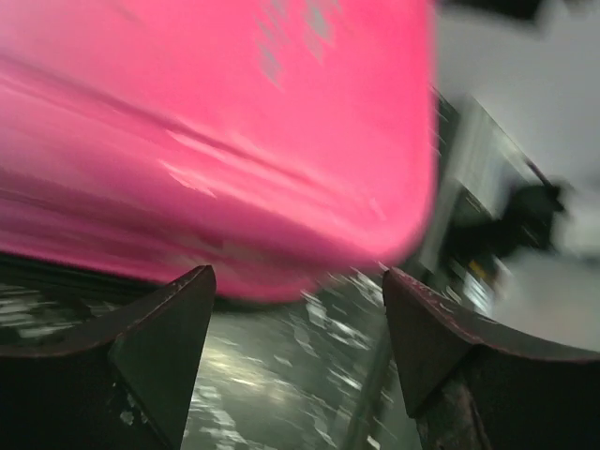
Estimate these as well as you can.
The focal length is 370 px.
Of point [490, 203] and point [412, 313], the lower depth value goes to point [412, 313].
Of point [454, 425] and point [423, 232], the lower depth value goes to point [454, 425].
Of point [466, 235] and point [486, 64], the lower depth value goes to point [466, 235].
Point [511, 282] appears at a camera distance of fifty-eight centimetres.
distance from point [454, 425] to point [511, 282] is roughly fifty-eight centimetres
